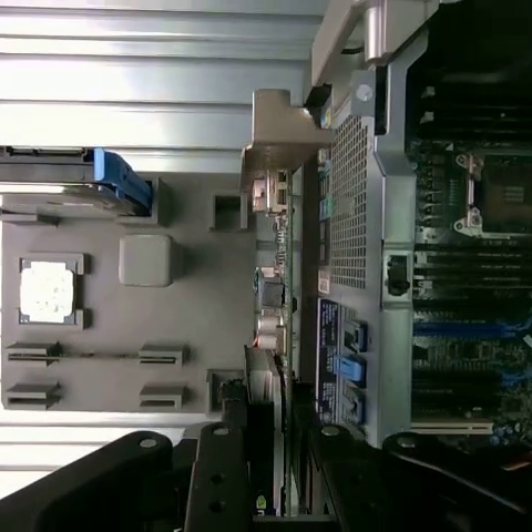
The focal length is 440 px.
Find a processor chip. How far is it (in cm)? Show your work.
Position in the image: (45, 289)
Opposite edges: (47, 262), (47, 323)
Span in the image = 323 - 262 = 61 px
Actual span ≈ 5.0 cm
Depth = focal length · actual span / span in the image = 440 · 5.0 / 61 = 36.1 cm
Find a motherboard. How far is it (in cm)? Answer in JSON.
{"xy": [489, 277], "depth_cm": 36.6}
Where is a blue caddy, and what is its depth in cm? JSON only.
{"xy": [33, 173], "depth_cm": 22.6}
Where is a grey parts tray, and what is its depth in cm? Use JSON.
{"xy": [200, 288], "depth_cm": 37.6}
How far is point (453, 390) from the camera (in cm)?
37.0
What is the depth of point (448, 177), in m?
0.365
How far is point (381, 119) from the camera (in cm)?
23.2
